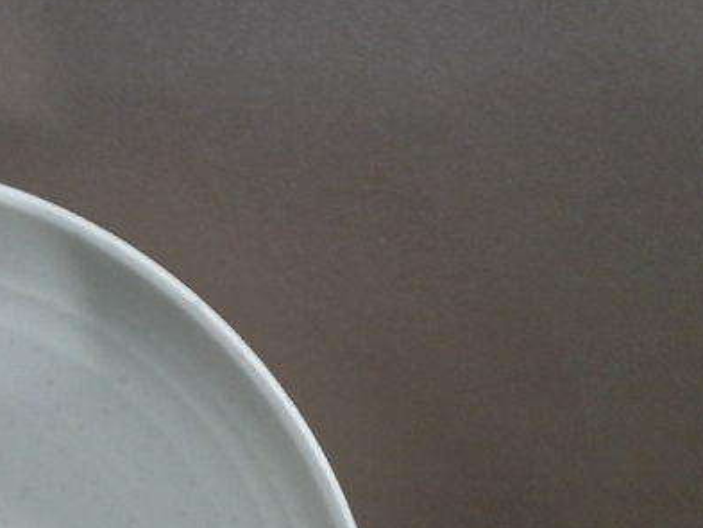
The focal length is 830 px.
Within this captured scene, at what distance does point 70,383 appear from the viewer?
16.1cm

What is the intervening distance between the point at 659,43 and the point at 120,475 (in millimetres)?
135

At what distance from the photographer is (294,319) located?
16.5cm

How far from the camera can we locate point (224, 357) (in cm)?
15.6

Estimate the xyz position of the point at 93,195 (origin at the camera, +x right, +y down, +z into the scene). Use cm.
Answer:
(-5.1, -1.4, 16.2)

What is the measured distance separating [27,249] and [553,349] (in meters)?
0.104

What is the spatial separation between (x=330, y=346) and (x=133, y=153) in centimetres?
5.5

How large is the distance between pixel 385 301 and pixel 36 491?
8.0 centimetres

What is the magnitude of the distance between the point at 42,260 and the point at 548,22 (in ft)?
0.351

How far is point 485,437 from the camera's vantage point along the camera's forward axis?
16.8 cm

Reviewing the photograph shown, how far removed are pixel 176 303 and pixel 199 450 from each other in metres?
0.030

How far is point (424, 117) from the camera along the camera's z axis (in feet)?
0.535

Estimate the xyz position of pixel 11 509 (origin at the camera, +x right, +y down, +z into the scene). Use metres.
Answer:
(-0.068, 0.049, 0.162)

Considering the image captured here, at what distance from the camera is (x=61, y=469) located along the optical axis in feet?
0.532

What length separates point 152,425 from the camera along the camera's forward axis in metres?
0.162

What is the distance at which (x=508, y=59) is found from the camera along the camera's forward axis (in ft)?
0.534

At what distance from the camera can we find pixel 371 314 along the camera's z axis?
0.165 m

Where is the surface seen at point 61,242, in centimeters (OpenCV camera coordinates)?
(-5.4, -0.4, 15.2)
